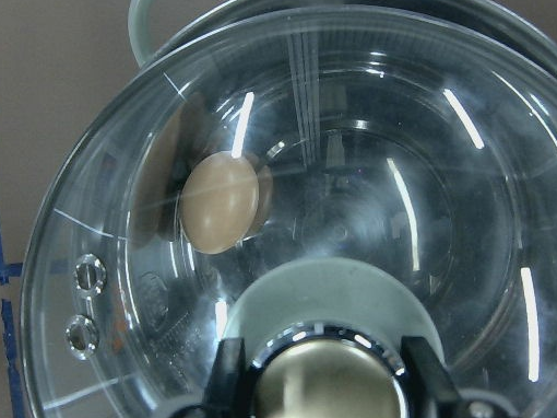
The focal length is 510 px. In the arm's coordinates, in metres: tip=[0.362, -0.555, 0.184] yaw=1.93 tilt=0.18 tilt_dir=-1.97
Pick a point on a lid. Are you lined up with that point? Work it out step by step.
Lid: at (156, 205)
Where the gripper would land: (321, 366)
Offset right in the picture ≈ -0.085 m
Offset up in the picture ≈ 0.049 m
Picture right, in the arm's axes = (cos(yaw), sin(yaw)) = (cos(1.93), sin(1.93)) = (-0.352, 0.936)
Picture up, in the arm's axes = (-sin(yaw), cos(yaw)) = (-0.936, -0.352)
Move = offset right × picture right + offset up × picture up = -0.085 × (-0.352, 0.936) + 0.049 × (-0.936, -0.352) = (-0.016, -0.097) m
New position = tip + move = (0.362, -0.555) + (-0.016, -0.097) = (0.346, -0.652) m
Distance to move = √((-0.016)² + (-0.097)²) = 0.098 m
Lined up (within 0.02 m)? 0.098 ≥ 0.02, so no
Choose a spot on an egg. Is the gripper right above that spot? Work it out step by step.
Egg: at (220, 196)
Where the gripper would land: (321, 366)
Offset right in the picture ≈ -0.059 m
Offset up in the picture ≈ 0.053 m
Picture right, in the arm's axes = (cos(yaw), sin(yaw)) = (cos(1.93), sin(1.93)) = (-0.352, 0.936)
Picture up, in the arm's axes = (-sin(yaw), cos(yaw)) = (-0.936, -0.352)
Move = offset right × picture right + offset up × picture up = -0.059 × (-0.352, 0.936) + 0.053 × (-0.936, -0.352) = (-0.029, -0.074) m
New position = tip + move = (0.362, -0.555) + (-0.029, -0.074) = (0.333, -0.629) m
Distance to move = √((-0.029)² + (-0.074)²) = 0.079 m
Lined up (within 0.02 m)? 0.079 ≥ 0.02, so no
